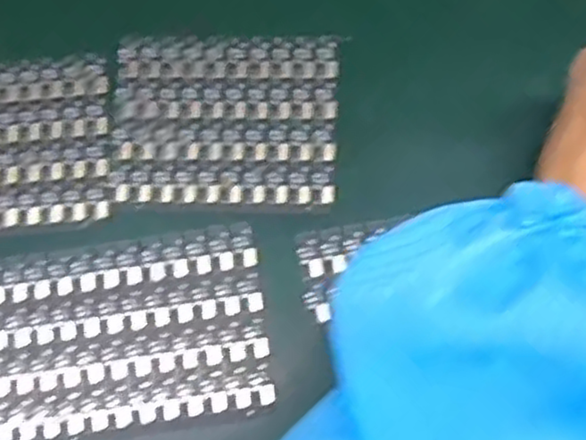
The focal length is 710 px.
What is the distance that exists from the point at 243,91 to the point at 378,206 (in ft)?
0.275

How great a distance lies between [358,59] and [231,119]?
0.212 ft

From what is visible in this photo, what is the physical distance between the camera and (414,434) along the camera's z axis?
0.203 metres

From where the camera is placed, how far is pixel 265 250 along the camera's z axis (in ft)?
1.035

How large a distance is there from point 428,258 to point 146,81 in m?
0.176

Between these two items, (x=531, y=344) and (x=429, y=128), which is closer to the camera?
(x=531, y=344)

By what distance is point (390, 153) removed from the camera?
31.9 cm

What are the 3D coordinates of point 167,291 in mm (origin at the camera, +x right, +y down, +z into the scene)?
(-54, 32, 315)

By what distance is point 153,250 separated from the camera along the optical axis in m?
0.321

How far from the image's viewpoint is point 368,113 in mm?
327

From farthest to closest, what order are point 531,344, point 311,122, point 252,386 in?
point 311,122
point 252,386
point 531,344

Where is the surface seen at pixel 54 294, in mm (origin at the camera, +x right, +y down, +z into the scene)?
(-104, 33, 320)

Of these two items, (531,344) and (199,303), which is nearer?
(531,344)

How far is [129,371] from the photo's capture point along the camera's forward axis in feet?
1.006

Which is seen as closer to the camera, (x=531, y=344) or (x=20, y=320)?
(x=531, y=344)

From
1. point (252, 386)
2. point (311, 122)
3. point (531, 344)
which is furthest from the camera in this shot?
point (311, 122)

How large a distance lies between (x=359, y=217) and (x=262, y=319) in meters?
0.062

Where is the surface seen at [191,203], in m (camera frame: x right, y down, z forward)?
(-0.045, -0.006, 0.325)

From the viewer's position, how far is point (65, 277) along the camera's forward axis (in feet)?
1.059

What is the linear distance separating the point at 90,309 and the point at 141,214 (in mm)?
47

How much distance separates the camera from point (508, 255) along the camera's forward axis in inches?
8.44

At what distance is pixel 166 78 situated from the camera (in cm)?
34.5

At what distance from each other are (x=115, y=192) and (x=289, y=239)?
0.082 meters
